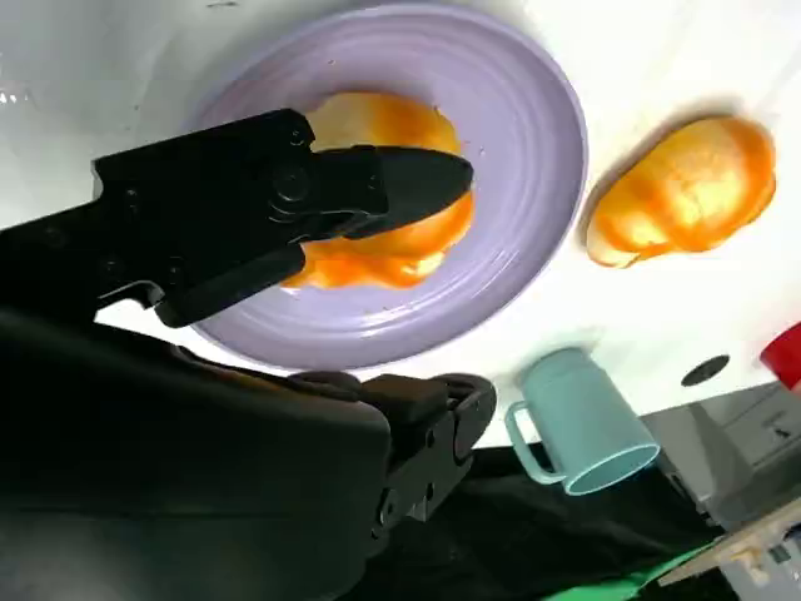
i want the plate at column 446, row 56 where the mug at column 596, row 441 is. how far left/right, up/down and forward/back in camera terms?
123 mm right, 190 mm down, 169 mm forward
Would you say the mug is narrower than 200 mm? Write 1 for yes and 0 for no.
1
